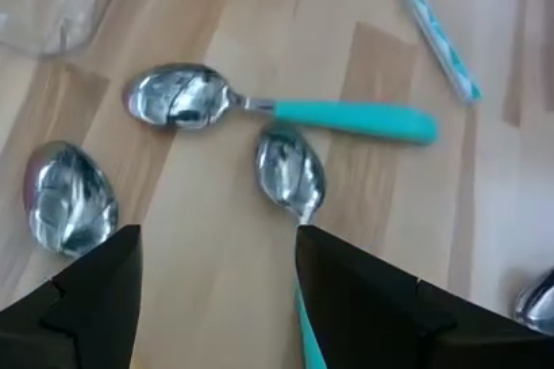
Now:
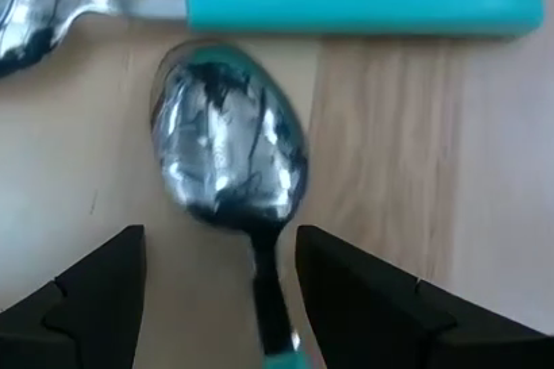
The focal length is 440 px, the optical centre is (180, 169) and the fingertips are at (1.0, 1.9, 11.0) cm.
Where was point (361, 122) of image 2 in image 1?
[347, 174]
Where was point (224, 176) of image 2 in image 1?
[287, 189]
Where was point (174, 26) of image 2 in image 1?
[268, 115]
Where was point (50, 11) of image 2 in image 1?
[210, 100]
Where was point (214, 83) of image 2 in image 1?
[281, 143]
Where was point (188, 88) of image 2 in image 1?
[269, 144]
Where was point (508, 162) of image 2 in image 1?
[415, 205]
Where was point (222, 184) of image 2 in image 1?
[288, 190]
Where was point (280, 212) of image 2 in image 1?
[311, 207]
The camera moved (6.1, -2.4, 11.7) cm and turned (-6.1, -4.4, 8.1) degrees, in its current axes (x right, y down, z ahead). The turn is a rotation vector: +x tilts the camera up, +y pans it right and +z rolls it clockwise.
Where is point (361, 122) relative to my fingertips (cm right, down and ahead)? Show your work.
Same point in image 1: (347, 174)
Lens distortion: small
With the camera's turn undone = (347, 174) rotated by (6.1, 4.4, -8.1) degrees = (384, 99)
Disparity in x = 384 - 361 = 23 px
Pixels from centre = 384 - 180 = 204 px
Depth = (focal length * move right - pixels from centre * move ahead) / disparity = (440 * 6.1 - 204 * 11.7) / 23 = (2684 - 2386.8) / 23 = 297.2 / 23 = 12.9 cm
Right of the camera = (x - centre x) * depth / focal length = (361 - 180) * 12.9 / 440 = 5.3 cm
Down from the camera = (y - centre y) * depth / focal length = (122 - 169) * 12.9 / 440 = -1.4 cm
From the fingertips = (right, down, depth) - fingertips = (5.3, -1.4, 12.9) - (1.0, 1.9, 11.0) = (4.3, -3.3, 1.9) cm
Would closing now pinch that exact spot? no
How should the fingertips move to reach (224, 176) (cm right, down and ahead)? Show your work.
Same point in image 1: (287, 189)
Lens distortion: small
With the camera's turn undone = (287, 189) rotated by (6.1, 4.4, -8.1) degrees = (322, 124)
Disparity in x = 322 - 224 = 98 px
Pixels from centre = 322 - 180 = 142 px
Depth = (focal length * move right - pixels from centre * move ahead) / disparity = (440 * 6.1 - 142 * 11.7) / 98 = (2684 - 1661.4) / 98 = 1022.6 / 98 = 10.4 cm
Right of the camera = (x - centre x) * depth / focal length = (224 - 180) * 10.4 / 440 = 1.0 cm
Down from the camera = (y - centre y) * depth / focal length = (176 - 169) * 10.4 / 440 = 0.2 cm
From the fingertips = (right, down, depth) - fingertips = (1.0, 0.2, 10.4) - (1.0, 1.9, 11.0) = (0.0, -1.7, -0.6) cm
Would closing now pinch that exact spot? no
